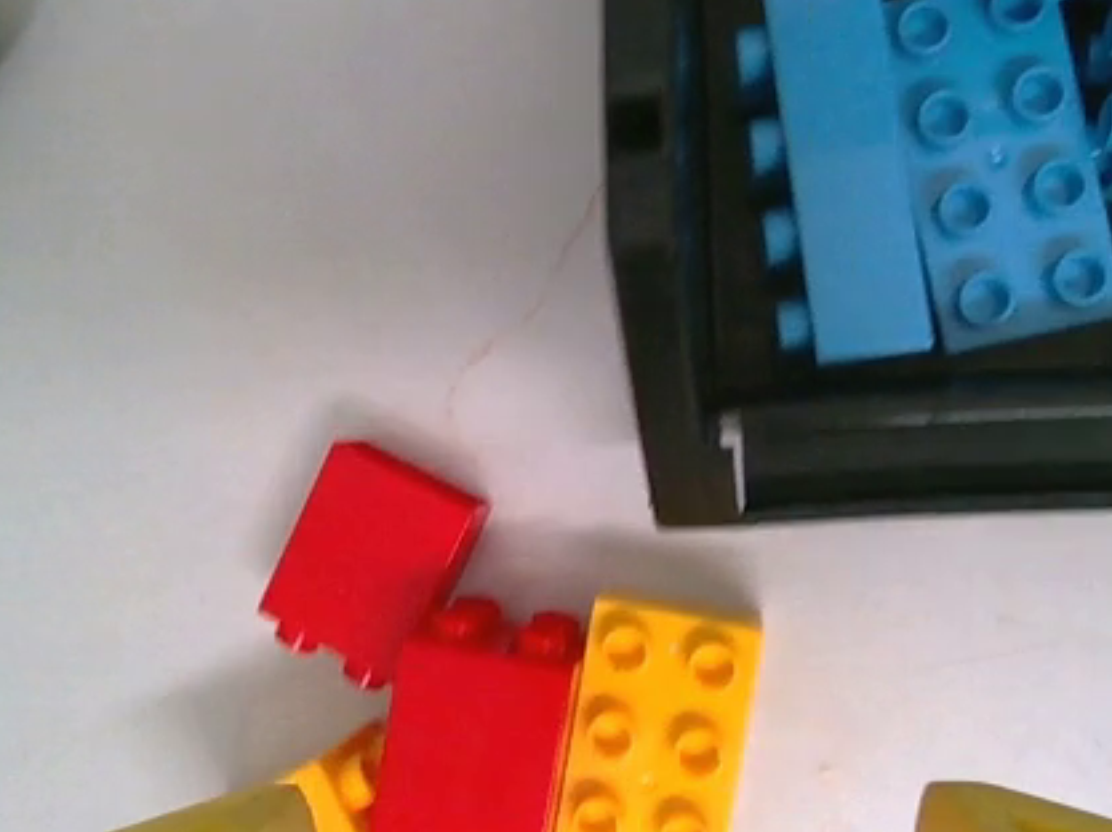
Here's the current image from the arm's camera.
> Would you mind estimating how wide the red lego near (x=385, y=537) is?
1.3 inches
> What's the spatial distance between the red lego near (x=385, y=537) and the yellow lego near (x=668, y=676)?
2.4 inches
